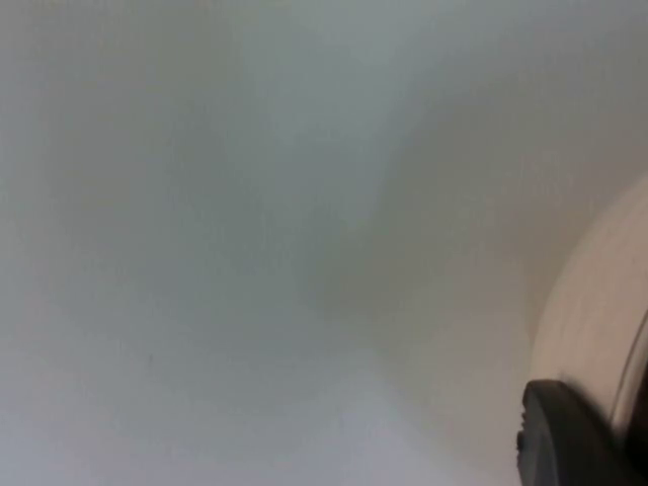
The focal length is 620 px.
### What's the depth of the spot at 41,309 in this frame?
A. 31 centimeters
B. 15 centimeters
B.

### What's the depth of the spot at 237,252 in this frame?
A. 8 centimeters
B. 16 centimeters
B.

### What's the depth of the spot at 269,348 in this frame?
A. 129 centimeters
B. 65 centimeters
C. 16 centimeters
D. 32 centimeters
C.

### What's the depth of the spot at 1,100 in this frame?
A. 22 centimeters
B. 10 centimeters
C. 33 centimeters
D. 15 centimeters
D.

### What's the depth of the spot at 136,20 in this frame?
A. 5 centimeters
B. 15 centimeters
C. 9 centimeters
B.

